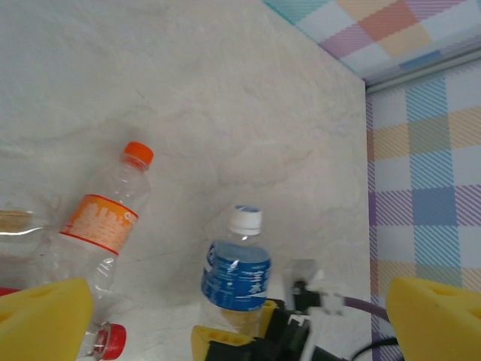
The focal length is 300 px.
If this photo were flipped vertically, top to bottom, would the orange cap at <136, 150> be on the right or left side of the bottle at <237, 265>?
Left.
If a divider is placed between the bottle at <237, 265> and the orange cap at <136, 150>, on which side of it in the image does the orange cap at <136, 150> end up, right or left?
Left.
